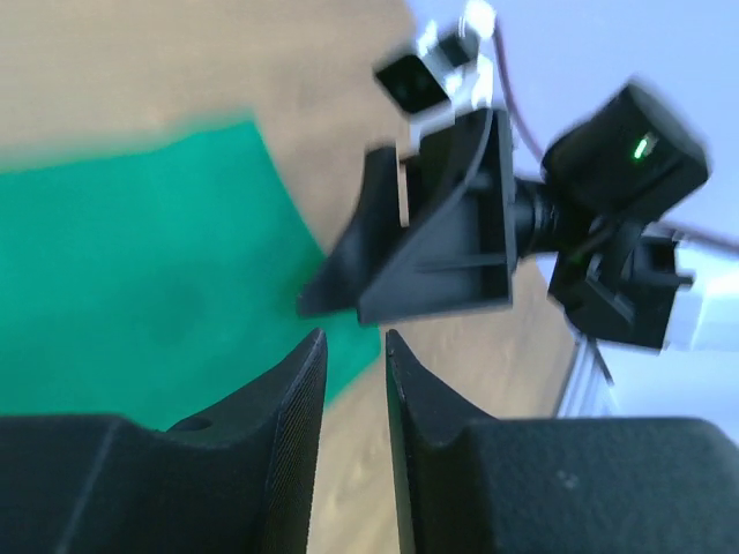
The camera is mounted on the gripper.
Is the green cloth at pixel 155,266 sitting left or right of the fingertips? My answer: left.
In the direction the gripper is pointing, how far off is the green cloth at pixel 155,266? It's 9.1 centimetres.
